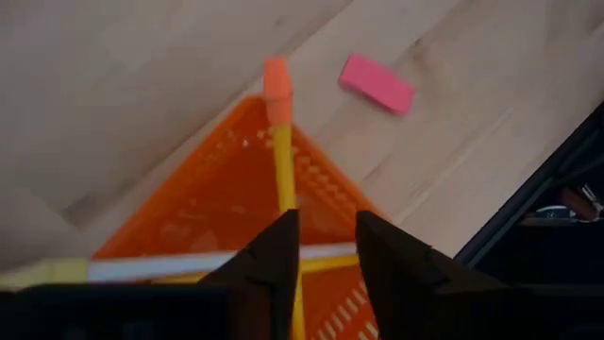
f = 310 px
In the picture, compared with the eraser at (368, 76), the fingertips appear lower.
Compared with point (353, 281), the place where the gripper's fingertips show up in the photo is higher.
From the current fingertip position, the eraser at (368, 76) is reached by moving 3 cm right, 5 cm up and 12 cm forward.
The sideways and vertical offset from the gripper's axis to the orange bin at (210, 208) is 7 cm left and 3 cm down.
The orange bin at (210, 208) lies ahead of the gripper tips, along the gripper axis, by 7 cm.
